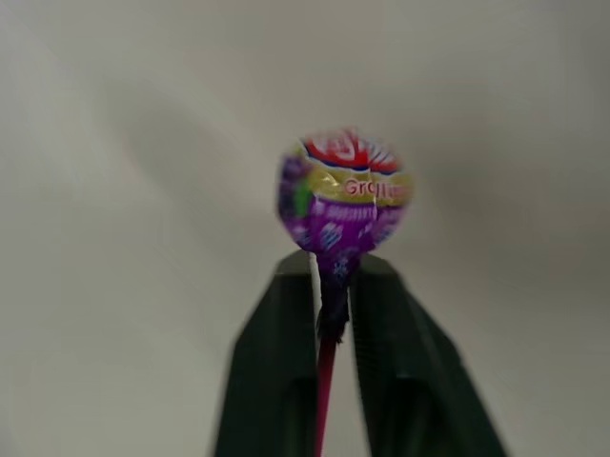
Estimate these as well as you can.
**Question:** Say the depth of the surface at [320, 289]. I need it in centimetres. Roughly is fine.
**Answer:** about 8 centimetres

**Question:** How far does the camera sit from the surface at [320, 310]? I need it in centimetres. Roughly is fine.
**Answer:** about 9 centimetres

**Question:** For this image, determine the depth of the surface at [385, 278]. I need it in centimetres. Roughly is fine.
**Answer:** about 8 centimetres

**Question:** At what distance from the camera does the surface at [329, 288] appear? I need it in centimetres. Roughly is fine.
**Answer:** about 8 centimetres

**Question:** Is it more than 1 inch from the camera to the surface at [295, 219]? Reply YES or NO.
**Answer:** YES

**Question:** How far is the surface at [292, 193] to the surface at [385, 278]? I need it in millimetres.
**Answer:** about 27 millimetres

